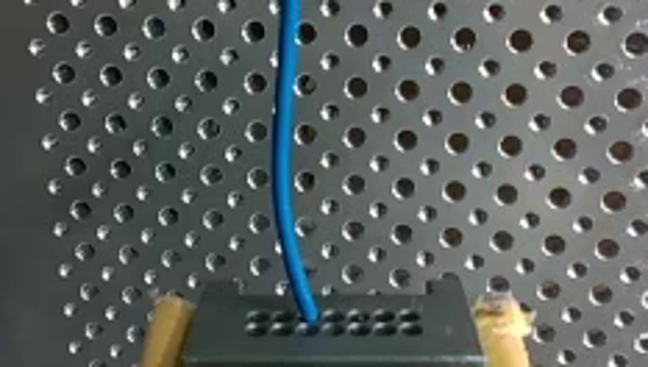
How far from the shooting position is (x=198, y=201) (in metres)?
0.349

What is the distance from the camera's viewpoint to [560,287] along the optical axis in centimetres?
33.5

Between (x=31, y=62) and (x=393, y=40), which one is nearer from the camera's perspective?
(x=393, y=40)

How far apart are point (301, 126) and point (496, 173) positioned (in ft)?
0.257

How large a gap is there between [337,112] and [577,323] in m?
0.130

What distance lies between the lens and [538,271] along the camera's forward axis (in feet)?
1.095

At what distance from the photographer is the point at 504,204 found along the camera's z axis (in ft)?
1.075

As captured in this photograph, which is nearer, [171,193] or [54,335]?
[171,193]

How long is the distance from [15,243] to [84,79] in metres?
0.087

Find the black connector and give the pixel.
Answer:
(332, 357)

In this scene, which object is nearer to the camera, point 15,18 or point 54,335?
point 15,18

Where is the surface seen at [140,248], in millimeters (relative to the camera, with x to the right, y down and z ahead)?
(-79, 28, 361)

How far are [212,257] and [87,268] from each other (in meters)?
0.058

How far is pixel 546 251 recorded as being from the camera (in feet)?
1.089

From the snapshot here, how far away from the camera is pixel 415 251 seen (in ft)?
1.113

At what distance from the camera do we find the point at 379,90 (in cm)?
31.9

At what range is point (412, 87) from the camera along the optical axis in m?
0.321

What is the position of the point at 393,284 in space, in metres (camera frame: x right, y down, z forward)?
(0.029, 0.042, 0.347)

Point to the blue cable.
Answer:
[290, 98]
